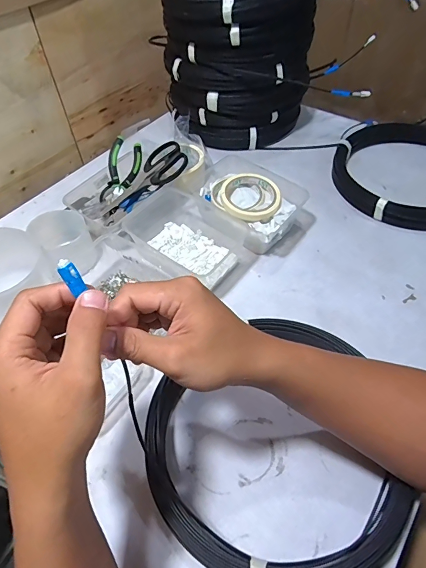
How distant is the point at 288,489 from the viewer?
1.324 ft

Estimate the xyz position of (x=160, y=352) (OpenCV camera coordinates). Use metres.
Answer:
(-0.037, 0.049, 0.267)

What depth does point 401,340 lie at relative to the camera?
506 millimetres

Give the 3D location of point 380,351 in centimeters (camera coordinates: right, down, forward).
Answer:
(21.8, 8.8, 49.5)

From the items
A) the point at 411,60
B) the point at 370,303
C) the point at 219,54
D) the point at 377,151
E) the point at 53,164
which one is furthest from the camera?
the point at 411,60

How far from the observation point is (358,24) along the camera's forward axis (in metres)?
1.18

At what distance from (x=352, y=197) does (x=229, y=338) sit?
1.582 feet

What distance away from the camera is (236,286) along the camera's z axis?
0.58 metres

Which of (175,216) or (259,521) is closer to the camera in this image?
(259,521)

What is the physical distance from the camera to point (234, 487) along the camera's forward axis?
0.41m

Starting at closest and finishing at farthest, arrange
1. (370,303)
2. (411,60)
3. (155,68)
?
1. (370,303)
2. (155,68)
3. (411,60)

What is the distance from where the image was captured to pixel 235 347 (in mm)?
281

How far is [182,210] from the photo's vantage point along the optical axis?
677 millimetres

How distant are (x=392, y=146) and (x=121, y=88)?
630mm

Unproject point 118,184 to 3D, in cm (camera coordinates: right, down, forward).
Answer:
(-16.3, -17.2, 65.1)

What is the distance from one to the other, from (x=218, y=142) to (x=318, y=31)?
31.97 inches

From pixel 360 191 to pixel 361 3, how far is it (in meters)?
0.88

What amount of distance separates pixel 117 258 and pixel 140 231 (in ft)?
0.23

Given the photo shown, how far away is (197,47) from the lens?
2.166ft

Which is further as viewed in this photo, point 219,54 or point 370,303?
point 219,54

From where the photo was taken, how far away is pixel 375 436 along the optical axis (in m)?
0.32

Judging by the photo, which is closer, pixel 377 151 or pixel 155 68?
pixel 377 151

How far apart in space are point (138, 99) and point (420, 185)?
0.69 metres
